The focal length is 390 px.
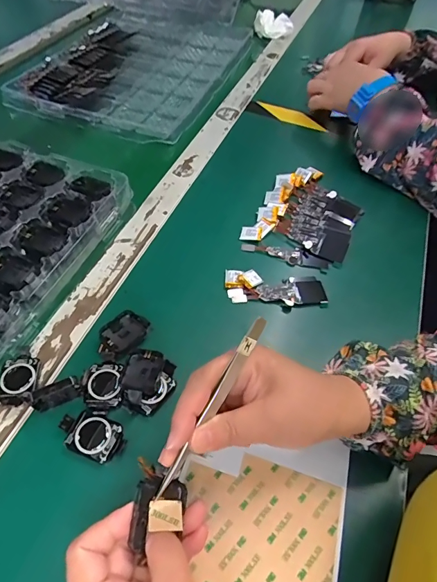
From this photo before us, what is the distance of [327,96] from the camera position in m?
0.594

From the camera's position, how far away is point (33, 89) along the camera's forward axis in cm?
61.3

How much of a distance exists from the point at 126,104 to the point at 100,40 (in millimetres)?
238

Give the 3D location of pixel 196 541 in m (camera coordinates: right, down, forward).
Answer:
(-0.014, 0.157, 0.242)

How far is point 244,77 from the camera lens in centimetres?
72.5

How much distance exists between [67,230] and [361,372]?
316 millimetres

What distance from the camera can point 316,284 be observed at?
0.423 meters

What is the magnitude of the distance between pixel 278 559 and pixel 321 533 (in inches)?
1.46

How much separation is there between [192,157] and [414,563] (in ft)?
1.644

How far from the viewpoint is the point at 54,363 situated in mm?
347

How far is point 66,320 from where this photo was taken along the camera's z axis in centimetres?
37.5

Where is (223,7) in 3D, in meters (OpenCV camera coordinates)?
(0.011, -0.682, 0.936)

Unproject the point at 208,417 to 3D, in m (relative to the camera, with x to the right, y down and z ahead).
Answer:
(-0.006, 0.078, 0.237)

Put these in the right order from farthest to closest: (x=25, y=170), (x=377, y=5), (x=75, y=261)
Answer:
(x=377, y=5)
(x=25, y=170)
(x=75, y=261)

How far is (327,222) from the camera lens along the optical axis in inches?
18.37

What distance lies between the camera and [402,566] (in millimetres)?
224

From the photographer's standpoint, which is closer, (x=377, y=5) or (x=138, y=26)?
(x=138, y=26)

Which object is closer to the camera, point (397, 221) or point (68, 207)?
point (68, 207)

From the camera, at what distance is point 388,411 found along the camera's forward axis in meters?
0.268

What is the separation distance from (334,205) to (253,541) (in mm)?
368

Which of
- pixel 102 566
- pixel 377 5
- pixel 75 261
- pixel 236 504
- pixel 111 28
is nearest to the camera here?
pixel 102 566

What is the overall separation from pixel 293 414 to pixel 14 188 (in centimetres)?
40.3

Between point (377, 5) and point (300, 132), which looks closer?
point (300, 132)
